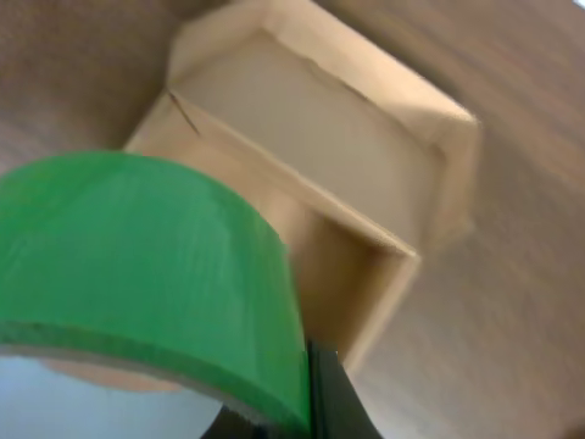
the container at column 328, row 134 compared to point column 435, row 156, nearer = The container at column 328, row 134.
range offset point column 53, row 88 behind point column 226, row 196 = 24 cm.
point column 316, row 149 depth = 27 cm.
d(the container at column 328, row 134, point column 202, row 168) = 12 cm.
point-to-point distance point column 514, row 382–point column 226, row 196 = 37 cm.
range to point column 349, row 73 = 32 cm.
